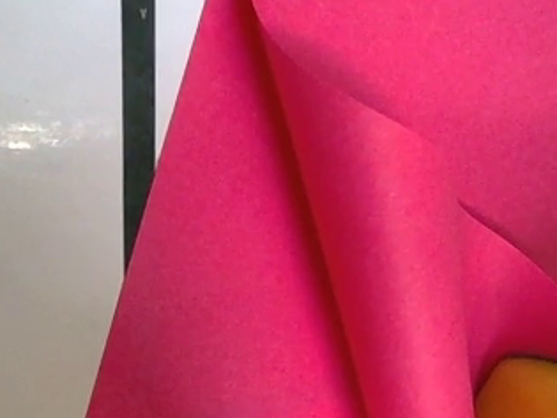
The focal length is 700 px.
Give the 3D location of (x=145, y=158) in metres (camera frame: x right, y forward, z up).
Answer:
(-0.014, 0.075, 0.005)

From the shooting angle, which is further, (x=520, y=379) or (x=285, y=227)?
(x=520, y=379)

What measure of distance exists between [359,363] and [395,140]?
32mm

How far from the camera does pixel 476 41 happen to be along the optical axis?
0.112 metres

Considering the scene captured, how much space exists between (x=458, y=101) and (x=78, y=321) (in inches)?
2.68

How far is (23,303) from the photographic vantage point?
0.067 metres

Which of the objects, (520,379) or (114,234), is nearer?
(114,234)

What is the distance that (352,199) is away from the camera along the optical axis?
8.4cm

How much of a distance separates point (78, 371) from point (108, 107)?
0.091ft

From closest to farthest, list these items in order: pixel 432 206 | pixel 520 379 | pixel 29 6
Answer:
1. pixel 29 6
2. pixel 432 206
3. pixel 520 379

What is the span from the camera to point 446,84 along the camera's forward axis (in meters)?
0.108

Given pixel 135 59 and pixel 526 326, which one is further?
pixel 526 326

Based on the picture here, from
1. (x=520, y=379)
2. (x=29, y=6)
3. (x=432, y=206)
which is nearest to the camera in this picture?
(x=29, y=6)

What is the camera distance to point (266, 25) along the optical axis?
0.084 m

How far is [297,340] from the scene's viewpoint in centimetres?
9.2

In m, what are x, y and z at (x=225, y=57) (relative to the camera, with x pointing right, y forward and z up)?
(-0.006, 0.080, 0.017)

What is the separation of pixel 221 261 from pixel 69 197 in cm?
2.1

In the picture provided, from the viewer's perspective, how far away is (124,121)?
73 mm

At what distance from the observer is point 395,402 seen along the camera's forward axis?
95mm

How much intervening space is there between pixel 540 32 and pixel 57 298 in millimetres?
93

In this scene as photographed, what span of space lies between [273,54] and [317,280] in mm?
30

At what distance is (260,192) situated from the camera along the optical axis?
0.280ft

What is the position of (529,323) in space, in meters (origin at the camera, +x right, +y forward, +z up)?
(0.044, 0.124, -0.020)
